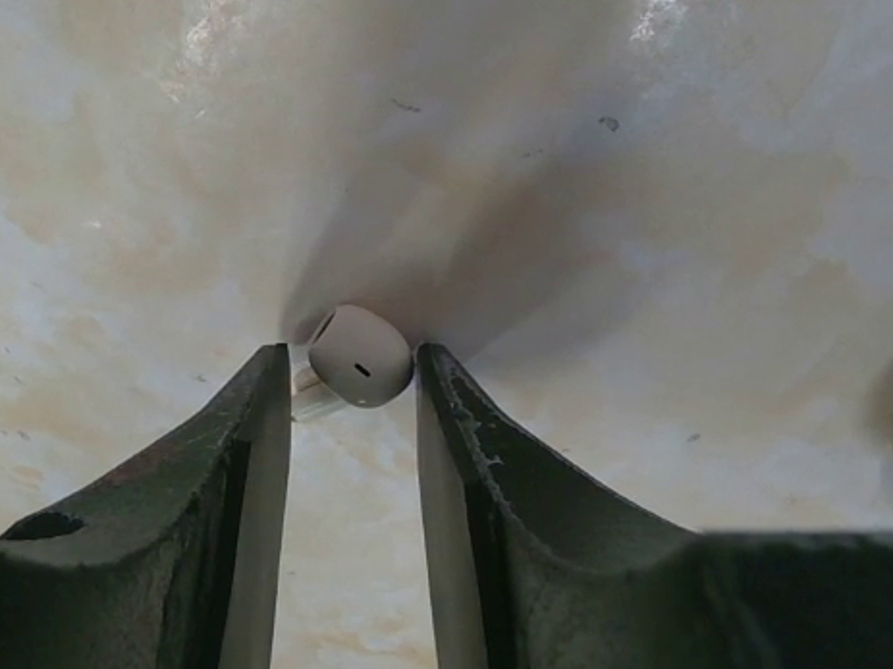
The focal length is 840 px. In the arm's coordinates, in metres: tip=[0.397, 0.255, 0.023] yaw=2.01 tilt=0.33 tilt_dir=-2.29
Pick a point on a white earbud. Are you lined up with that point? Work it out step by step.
White earbud: pixel (361, 355)
Going straight down, the gripper lands at: (354, 355)
Gap right in the picture ≈ 0.002 m
Gap up in the picture ≈ 0.004 m
Picture right, in the arm's axes = (cos(yaw), sin(yaw)) = (cos(2.01), sin(2.01)) = (-0.425, 0.905)
Picture up, in the arm's axes = (-sin(yaw), cos(yaw)) = (-0.905, -0.425)
Move = gap right × picture right + gap up × picture up = 0.002 × (-0.425, 0.905) + 0.004 × (-0.905, -0.425) = (-0.004, 0.000) m
New position = tip + move = (0.397, 0.255) + (-0.004, 0.000) = (0.393, 0.255) m
Distance to move = √((-0.004)² + 0.000²) = 0.004 m
Lined up (within 0.02 m)? 0.004 < 0.02, so yes
